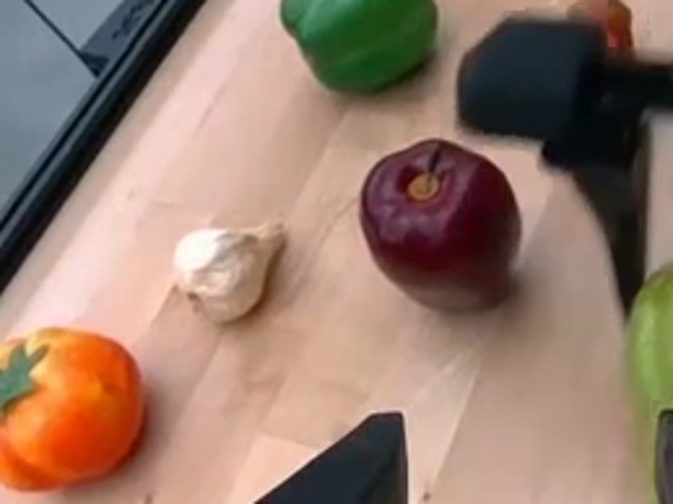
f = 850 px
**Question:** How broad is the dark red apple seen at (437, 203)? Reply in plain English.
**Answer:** Best guess: 0.071 m.

